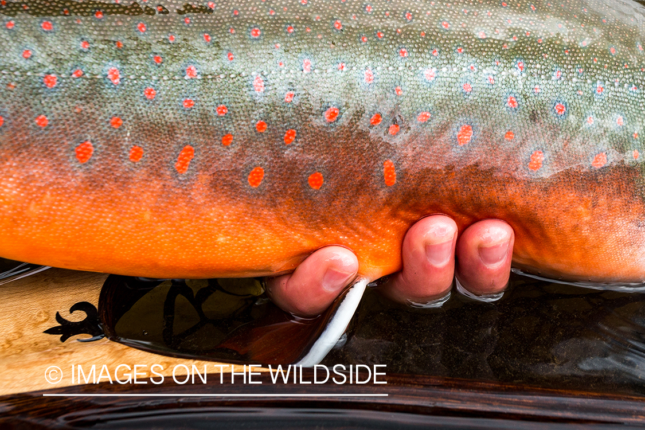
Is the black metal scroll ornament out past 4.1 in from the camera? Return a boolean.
true
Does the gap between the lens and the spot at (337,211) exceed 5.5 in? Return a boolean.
true
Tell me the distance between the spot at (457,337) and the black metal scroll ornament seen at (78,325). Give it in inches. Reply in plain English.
Somewhere around 5.7 in.
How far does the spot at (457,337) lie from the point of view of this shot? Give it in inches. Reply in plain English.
It's roughly 9.5 in from the lens.
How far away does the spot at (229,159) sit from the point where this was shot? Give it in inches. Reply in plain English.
8.6 in, roughly.
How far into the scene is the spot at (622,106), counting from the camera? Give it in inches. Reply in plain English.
Depth: 9.6 in.
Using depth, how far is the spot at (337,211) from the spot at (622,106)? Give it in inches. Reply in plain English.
About 4.8 in apart.
